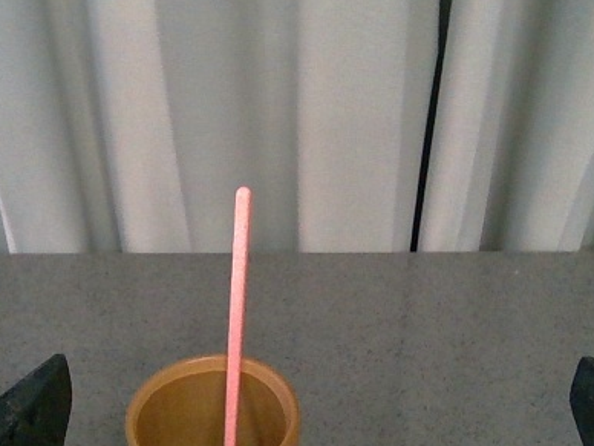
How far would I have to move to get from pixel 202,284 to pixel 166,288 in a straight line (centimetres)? 3.7 cm
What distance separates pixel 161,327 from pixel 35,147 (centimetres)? 21.9 cm
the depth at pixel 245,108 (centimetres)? 59.2 cm
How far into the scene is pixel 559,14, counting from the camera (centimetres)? 57.1 cm
